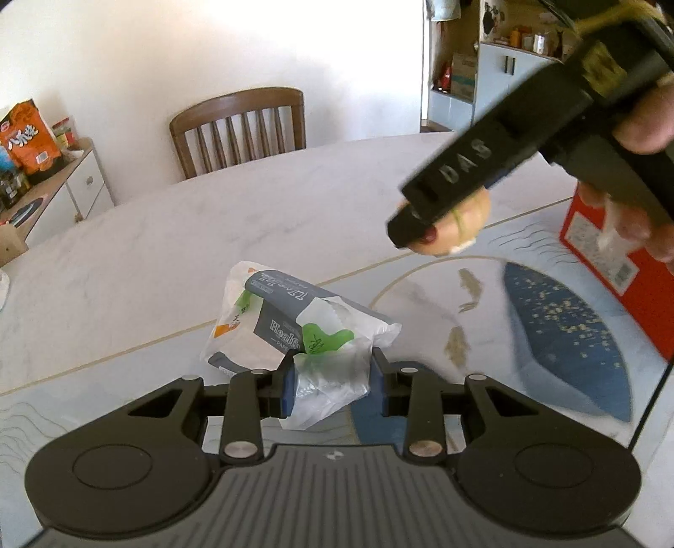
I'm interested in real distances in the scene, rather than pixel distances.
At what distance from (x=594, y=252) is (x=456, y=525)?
1.130 ft

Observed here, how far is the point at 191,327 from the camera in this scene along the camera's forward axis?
9.48 inches

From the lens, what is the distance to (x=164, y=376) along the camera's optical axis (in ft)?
0.68

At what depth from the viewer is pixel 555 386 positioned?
181mm

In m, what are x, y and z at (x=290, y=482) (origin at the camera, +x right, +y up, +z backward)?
(-0.008, -0.038, -0.049)

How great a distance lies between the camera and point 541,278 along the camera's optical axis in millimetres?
260

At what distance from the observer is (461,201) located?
0.334 feet

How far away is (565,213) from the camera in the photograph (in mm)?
345

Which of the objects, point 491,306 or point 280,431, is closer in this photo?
point 280,431

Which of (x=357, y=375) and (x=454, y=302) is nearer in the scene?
(x=357, y=375)

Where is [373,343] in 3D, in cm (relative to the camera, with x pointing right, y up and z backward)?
(1.7, -2.8, -13.6)

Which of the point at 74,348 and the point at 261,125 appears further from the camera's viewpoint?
the point at 261,125

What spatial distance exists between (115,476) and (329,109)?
4.046 feet

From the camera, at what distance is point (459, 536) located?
0.03 metres

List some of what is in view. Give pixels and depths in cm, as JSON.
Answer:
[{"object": "tissue pack", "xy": [291, 324], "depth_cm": 14.0}, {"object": "table", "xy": [210, 219], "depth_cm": 35.5}]

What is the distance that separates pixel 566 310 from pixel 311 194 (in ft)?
1.03

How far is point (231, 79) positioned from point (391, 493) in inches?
44.60

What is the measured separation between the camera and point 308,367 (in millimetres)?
126
